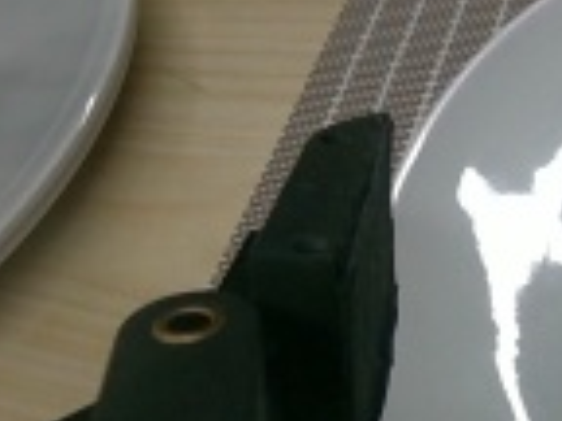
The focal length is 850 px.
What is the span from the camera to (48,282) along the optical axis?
24.3cm

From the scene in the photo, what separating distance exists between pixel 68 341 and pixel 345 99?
9.2 cm

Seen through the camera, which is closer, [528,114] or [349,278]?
[349,278]

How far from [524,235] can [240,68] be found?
11.0cm

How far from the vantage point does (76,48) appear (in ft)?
0.926

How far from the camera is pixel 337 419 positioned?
76 millimetres

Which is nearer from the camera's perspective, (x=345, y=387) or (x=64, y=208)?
(x=345, y=387)

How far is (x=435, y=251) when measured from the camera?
0.182 metres

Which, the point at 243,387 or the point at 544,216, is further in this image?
the point at 544,216

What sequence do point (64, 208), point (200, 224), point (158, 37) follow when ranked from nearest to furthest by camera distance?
1. point (200, 224)
2. point (64, 208)
3. point (158, 37)

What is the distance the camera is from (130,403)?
0.209 ft

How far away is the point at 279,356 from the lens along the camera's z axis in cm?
7.5

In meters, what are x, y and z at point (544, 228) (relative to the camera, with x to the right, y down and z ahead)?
(0.058, 0.004, 0.183)

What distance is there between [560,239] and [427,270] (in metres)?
0.031

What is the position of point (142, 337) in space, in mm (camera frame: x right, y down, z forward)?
(-10, 10, 70)

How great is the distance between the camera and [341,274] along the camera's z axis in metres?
0.072

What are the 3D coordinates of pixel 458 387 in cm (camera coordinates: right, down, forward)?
(3.5, 3.5, 16.8)

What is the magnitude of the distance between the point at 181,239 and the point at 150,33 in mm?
84

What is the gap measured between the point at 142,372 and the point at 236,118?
0.602ft

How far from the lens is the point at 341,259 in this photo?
0.073 meters

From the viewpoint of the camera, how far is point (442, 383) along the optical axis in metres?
0.168

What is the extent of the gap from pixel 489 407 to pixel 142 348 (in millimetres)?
113

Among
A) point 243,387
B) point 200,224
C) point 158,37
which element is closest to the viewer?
point 243,387
